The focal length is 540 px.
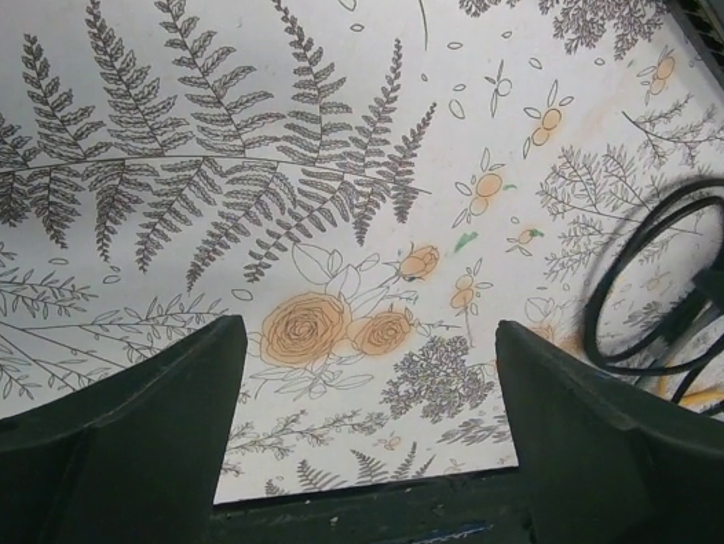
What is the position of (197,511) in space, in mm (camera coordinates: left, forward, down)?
(34, 112, 49)

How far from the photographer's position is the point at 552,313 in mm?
303

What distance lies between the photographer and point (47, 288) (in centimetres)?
17.3

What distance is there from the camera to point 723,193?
0.306 meters

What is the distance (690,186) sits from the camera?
0.286 meters

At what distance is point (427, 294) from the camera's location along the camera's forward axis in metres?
0.249

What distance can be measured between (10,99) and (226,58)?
0.057 metres

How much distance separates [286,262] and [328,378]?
0.073 meters

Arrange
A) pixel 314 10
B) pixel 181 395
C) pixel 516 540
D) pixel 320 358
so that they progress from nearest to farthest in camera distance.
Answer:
pixel 181 395, pixel 314 10, pixel 320 358, pixel 516 540

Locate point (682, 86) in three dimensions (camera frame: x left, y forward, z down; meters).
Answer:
(-0.146, 0.239, -0.085)

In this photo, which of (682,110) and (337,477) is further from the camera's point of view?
(337,477)

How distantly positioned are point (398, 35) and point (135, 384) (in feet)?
0.436

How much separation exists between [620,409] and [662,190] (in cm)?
23.9

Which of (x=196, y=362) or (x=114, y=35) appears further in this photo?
(x=114, y=35)

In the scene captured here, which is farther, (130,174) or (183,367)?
(130,174)

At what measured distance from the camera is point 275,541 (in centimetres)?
32.5

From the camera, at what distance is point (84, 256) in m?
0.171

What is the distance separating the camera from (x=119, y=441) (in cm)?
7.7

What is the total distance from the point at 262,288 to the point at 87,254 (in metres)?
0.062

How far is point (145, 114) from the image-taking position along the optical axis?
0.155 m

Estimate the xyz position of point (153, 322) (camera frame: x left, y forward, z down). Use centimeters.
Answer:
(7.5, 19.7, 1.8)

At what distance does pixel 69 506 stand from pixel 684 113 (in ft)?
0.937

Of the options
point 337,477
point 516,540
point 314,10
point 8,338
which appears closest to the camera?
point 314,10
